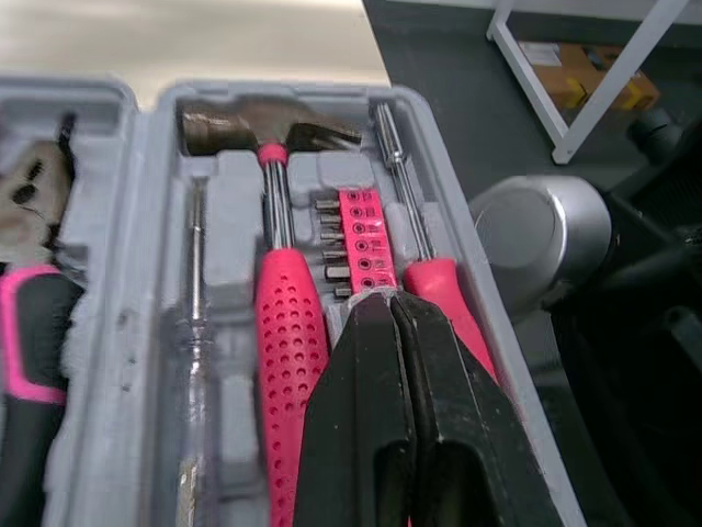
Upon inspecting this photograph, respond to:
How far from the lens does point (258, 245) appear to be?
14.1cm

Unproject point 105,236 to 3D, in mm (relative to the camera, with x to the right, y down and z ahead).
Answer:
(-79, -9, 134)

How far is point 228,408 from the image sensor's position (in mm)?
113

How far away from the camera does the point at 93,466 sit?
105 millimetres

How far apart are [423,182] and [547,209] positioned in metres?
0.135

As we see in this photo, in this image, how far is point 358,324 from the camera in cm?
7.5

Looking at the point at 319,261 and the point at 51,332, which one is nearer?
the point at 51,332

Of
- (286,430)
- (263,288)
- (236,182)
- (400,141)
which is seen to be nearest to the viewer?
(286,430)

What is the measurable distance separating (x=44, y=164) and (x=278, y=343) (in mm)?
109

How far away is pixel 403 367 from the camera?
2.69 inches

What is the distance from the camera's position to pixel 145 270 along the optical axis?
0.131 meters

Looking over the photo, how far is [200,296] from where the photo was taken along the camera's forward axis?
0.133m

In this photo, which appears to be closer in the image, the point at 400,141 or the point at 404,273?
the point at 404,273

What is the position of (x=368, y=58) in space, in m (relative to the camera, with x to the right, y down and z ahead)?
(0.007, -0.112, 0.231)

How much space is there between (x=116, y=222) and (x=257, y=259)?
0.048m

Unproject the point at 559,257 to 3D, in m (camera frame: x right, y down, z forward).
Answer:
(0.125, -0.004, 0.259)

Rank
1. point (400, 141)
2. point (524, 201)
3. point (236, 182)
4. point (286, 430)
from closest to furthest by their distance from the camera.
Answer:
point (286, 430), point (236, 182), point (400, 141), point (524, 201)

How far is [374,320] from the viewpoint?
0.076m

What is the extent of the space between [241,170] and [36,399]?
0.312 feet

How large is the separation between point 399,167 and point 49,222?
126mm

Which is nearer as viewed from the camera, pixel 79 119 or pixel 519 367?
pixel 519 367

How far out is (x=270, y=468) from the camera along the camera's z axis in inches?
4.22

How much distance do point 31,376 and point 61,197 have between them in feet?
0.208
